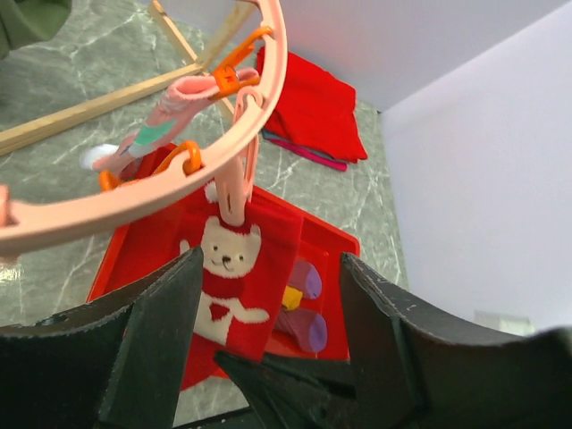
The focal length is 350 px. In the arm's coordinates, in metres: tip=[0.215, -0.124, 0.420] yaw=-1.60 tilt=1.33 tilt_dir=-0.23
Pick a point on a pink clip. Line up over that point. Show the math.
Pink clip: pixel (234, 192)
Going straight down, the gripper lands at: (81, 318)
Error right in the picture ≈ -0.008 m (as if seen from straight overhead; perspective puts the point's pixel right of the landing spot)
Error up in the picture ≈ 0.036 m
Picture right, in the arm's axes = (cos(yaw), sin(yaw)) = (cos(-1.60), sin(-1.60)) = (-0.029, -1.000)
Picture up, in the arm's axes = (-sin(yaw), cos(yaw)) = (1.000, -0.029)
Move = error right × picture right + error up × picture up = -0.008 × (-0.029, -1.000) + 0.036 × (1.000, -0.029) = (0.036, 0.007) m
New position = tip + move = (0.215, -0.124) + (0.036, 0.007) = (0.251, -0.117) m
Length of the move = √(0.036² + 0.007²) = 0.037 m
Lined up before moving (within 0.02 m)? 0.037 ≥ 0.02, so no
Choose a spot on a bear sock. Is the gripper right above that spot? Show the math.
Bear sock: pixel (237, 276)
Going straight down, the gripper lands at: (81, 318)
Error right in the picture ≈ 0.020 m
Error up in the picture ≈ 0.005 m
Picture right, in the arm's axes = (cos(yaw), sin(yaw)) = (cos(-1.60), sin(-1.60)) = (-0.029, -1.000)
Picture up, in the arm's axes = (-sin(yaw), cos(yaw)) = (1.000, -0.029)
Move = error right × picture right + error up × picture up = 0.020 × (-0.029, -1.000) + 0.005 × (1.000, -0.029) = (0.004, -0.020) m
New position = tip + move = (0.215, -0.124) + (0.004, -0.020) = (0.219, -0.144) m
Length of the move = √(0.004² + (-0.020)²) = 0.02040 m
Lined up (within 0.02 m)? 0.02040 ≥ 0.02, so no
